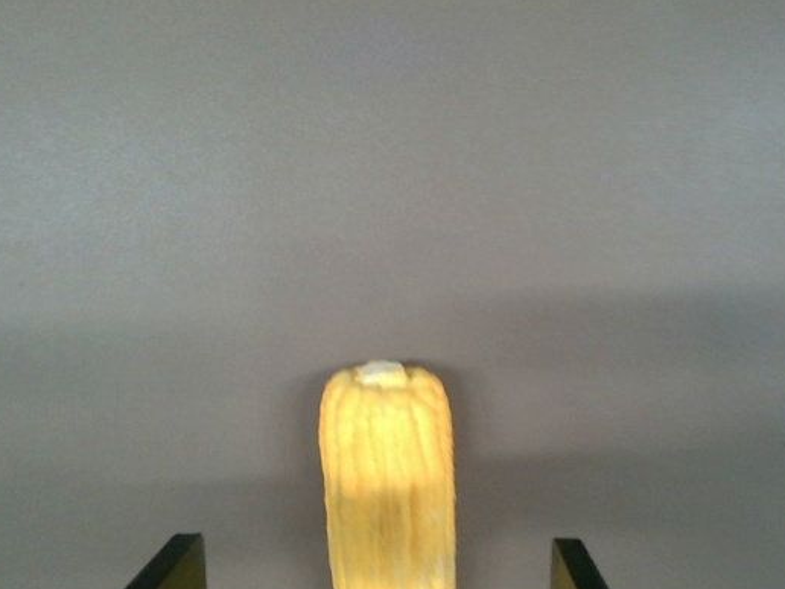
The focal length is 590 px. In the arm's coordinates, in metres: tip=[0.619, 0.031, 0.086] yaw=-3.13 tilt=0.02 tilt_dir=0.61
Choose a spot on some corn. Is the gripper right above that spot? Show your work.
Corn: pixel (388, 503)
Spot straight below the gripper: (393, 488)
Offset right in the picture ≈ -0.001 m
Offset up in the picture ≈ -0.005 m
Picture right, in the arm's axes = (cos(yaw), sin(yaw)) = (cos(-3.13), sin(-3.13)) = (-1.000, -0.012)
Picture up, in the arm's axes = (-sin(yaw), cos(yaw)) = (0.012, -1.000)
Move = offset right * picture right + offset up * picture up = -0.001 * (-1.000, -0.012) + (-0.005) * (0.012, -1.000) = (0.001, 0.005) m
Target = tip + move = (0.619, 0.031) + (0.001, 0.005) = (0.620, 0.036) m
Distance to move = sqrt(0.001^2 + 0.005^2) = 0.005 m
Lined up (within 0.02 m)? 0.005 < 0.02, so yes
